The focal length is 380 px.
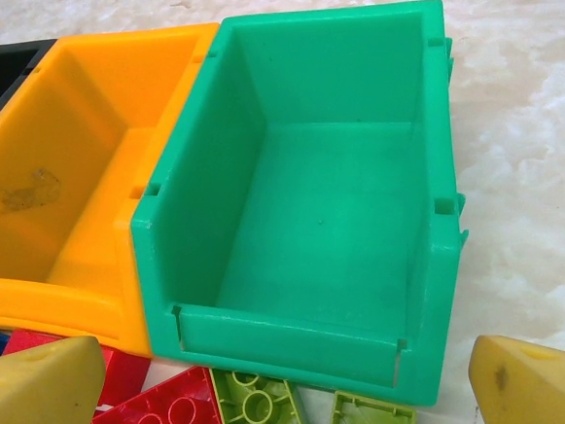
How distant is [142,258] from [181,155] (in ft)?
0.15

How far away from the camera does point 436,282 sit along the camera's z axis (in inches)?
5.20

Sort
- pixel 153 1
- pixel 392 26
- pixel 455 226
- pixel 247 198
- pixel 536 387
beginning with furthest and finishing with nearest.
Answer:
pixel 153 1 > pixel 247 198 > pixel 392 26 > pixel 455 226 > pixel 536 387

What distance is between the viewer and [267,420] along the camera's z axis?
157mm

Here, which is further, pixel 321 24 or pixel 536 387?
pixel 321 24

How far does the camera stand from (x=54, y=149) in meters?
0.25

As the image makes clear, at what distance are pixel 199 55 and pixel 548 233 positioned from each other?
0.21m

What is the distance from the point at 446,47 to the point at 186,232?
0.14 meters

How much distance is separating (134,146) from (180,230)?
0.507 feet

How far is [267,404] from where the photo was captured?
168mm

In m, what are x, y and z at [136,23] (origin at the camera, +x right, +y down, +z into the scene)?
(-0.157, -0.202, 0.409)

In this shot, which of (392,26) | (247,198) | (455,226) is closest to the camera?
(455,226)

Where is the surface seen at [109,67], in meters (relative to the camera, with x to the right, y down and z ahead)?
(-0.119, -0.099, 0.262)

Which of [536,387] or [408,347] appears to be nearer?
[536,387]

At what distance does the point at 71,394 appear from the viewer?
81 mm

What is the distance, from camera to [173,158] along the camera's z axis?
16.6 centimetres

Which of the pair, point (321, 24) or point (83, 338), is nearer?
point (83, 338)

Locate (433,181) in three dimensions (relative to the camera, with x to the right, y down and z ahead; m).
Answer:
(0.053, -0.011, 0.134)

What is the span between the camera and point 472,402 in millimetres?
162

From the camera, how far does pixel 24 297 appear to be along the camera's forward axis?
0.640 feet

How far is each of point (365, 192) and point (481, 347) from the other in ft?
0.48

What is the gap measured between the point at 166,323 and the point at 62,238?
0.14m

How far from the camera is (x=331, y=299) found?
19.8 centimetres
